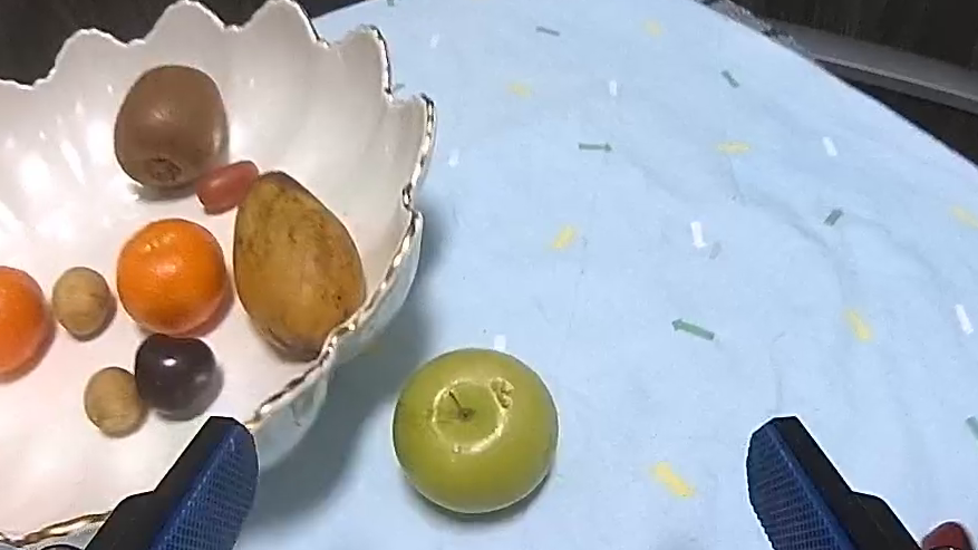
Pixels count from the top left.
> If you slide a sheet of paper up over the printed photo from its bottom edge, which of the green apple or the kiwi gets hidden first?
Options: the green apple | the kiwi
the green apple
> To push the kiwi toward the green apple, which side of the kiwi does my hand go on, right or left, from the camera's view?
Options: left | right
left
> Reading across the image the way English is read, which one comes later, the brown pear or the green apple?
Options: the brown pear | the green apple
the green apple
